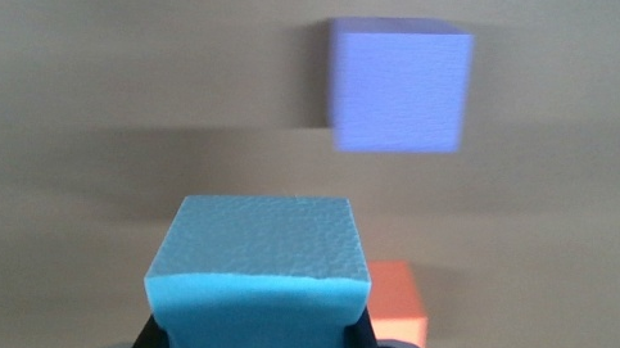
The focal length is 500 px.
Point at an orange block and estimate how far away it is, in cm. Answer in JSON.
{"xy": [397, 310], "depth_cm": 30.8}
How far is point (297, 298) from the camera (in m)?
0.128
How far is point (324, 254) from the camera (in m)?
0.136
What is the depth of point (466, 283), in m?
0.351
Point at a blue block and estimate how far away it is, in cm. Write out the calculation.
Location: (399, 68)
Edges: (332, 83), (466, 87)
Size in the image = √((466 − 332)² + (87 − 83)²) = 134 px
Real size ≈ 6.3 cm
Depth = focal length × real size / size in the image = 500 × 6.3 / 134 = 23.5 cm
